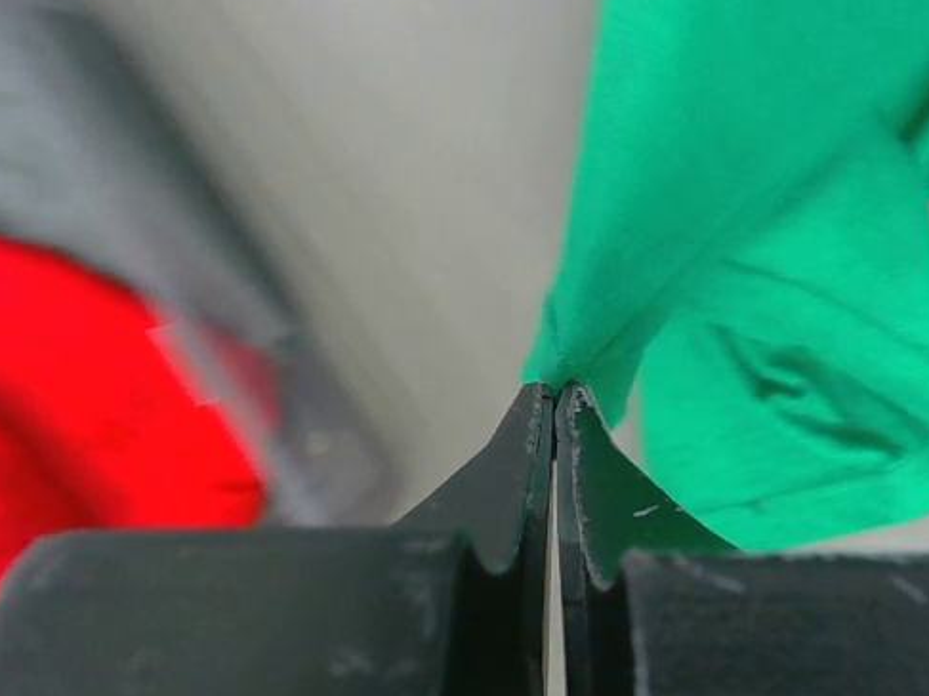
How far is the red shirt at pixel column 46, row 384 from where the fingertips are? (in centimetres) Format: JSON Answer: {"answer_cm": 30.4}
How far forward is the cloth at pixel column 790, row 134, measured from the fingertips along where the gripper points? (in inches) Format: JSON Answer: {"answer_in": 4.5}
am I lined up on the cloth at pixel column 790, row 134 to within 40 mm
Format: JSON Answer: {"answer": false}
